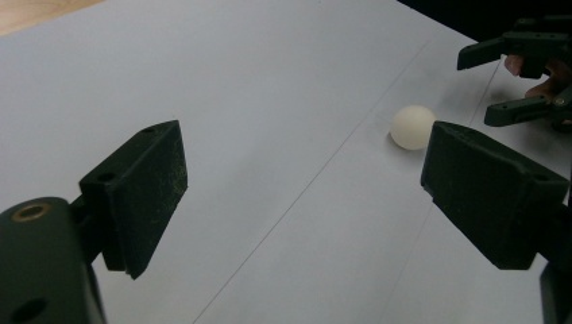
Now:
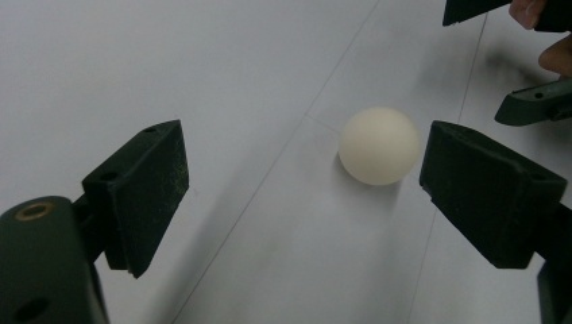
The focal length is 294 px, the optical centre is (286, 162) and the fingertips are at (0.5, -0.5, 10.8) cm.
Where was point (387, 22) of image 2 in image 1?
[423, 66]
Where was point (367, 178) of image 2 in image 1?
[407, 144]
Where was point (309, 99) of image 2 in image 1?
[372, 103]
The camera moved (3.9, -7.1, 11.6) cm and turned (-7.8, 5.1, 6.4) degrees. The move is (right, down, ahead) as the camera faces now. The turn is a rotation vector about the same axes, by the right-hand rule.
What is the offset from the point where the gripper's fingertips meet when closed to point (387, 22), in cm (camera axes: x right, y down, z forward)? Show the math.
Same point in image 1: (423, 66)
Lens distortion: small, but the shift is too small to rely on once the turn is undone
Depth by eye ≈ 24.2 cm
Right of the camera ≈ 8.5 cm
Down from the camera ≈ -11.6 cm
From the fingertips = (right, down, depth) − fingertips = (8.5, -11.6, 24.2) − (0.5, -0.5, 10.8) = (8.0, -11.1, 13.4) cm
Is that point where the fingertips would close? no
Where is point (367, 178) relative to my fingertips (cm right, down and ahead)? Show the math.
Same point in image 1: (407, 144)
Lens distortion: small
With the camera's turn undone = (407, 144) rotated by (7.8, -5.1, -6.4) degrees = (375, 93)
Shift in y = 93 − 178 = -85 px
Pixels from centre = 93 − 162 = -69 px
Depth = (focal length × move down − pixels from centre × move ahead) ÷ shift = (294 × (-7.1) − (-69) × 11.6) ÷ (-85) = (-2087.4 − (-800.4)) ÷ (-85) = -1287 ÷ (-85) = 15.1 cm
Right of the camera = (x − centre x) × depth ÷ focal length = (367 − 286) × 15.1 ÷ 294 = 4.2 cm
Down from the camera = (y − centre y) × depth ÷ focal length = (178 − 162) × 15.1 ÷ 294 = 0.8 cm
From the fingertips = (right, down, depth) − fingertips = (4.2, 0.8, 15.1) − (0.5, -0.5, 10.8) = (3.7, 1.3, 4.3) cm
Is that point where the fingertips would close? no
